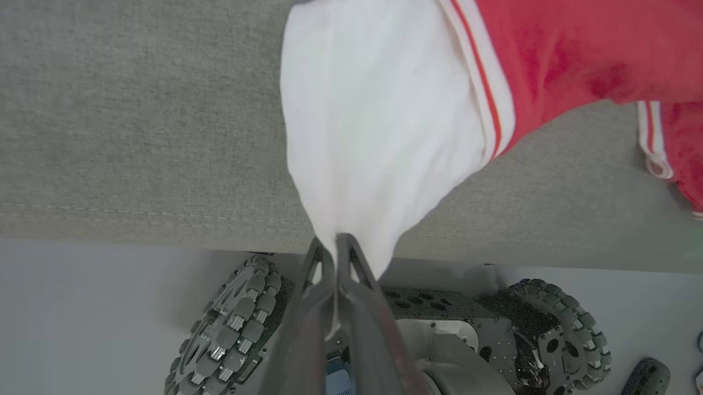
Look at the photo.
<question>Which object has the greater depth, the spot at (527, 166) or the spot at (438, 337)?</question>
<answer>The spot at (438, 337).</answer>
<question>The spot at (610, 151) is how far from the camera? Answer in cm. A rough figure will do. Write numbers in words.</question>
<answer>Nineteen centimetres.</answer>
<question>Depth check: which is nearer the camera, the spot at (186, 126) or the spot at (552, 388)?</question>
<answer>The spot at (186, 126).</answer>
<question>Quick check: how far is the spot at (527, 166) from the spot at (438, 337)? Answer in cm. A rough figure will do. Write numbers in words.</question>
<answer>Thirty-seven centimetres.</answer>
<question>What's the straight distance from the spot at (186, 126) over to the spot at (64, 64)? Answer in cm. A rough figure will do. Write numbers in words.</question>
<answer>Five centimetres.</answer>
